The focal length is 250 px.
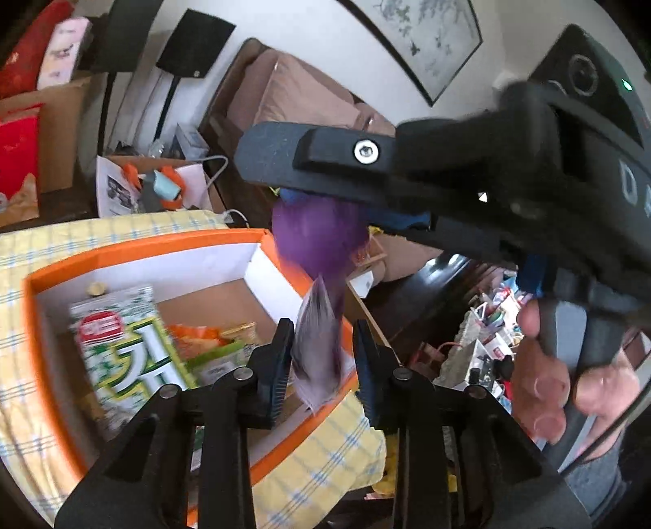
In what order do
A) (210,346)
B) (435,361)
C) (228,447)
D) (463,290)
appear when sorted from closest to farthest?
(228,447), (210,346), (435,361), (463,290)

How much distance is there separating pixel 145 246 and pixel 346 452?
26.8cm

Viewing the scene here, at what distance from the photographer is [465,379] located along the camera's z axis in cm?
57.7

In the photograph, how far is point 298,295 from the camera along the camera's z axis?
0.815 ft

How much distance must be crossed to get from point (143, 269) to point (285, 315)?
15.2 cm

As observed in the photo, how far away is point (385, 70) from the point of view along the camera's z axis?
1.161 meters

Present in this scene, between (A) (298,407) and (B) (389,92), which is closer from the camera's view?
(A) (298,407)

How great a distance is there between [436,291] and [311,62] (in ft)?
6.101

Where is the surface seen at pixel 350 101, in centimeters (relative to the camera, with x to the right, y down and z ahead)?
(13.1, -78.7, 104.7)

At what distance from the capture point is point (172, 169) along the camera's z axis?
582 millimetres

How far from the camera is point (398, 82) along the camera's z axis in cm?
130.3

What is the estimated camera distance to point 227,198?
2.105ft

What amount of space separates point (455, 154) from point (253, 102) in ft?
3.072

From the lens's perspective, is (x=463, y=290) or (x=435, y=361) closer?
(x=435, y=361)

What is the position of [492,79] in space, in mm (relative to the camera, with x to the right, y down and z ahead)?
(1891, -2053, 1752)

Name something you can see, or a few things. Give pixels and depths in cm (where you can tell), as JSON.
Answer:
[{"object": "green-and-white packet", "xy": [122, 346], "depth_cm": 12.2}, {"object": "yellow checked cloth", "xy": [81, 236]}, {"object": "orange snack bag", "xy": [195, 337], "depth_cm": 19.9}, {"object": "orange box", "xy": [141, 248], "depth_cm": 16.5}, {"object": "purple pouch", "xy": [320, 350], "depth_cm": 11.0}]

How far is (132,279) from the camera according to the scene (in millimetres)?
170

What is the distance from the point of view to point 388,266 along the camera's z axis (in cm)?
112.1
